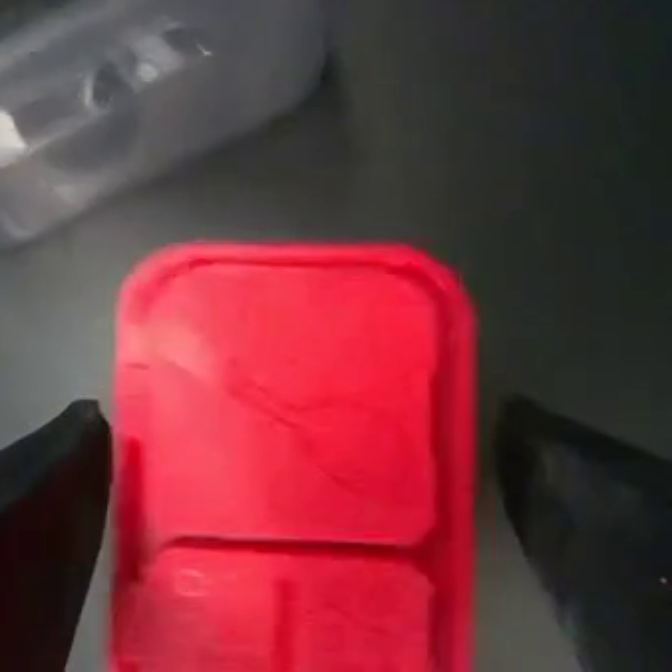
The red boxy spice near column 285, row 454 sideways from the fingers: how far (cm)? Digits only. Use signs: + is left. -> 0.4
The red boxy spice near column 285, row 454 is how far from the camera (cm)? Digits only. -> 8.6
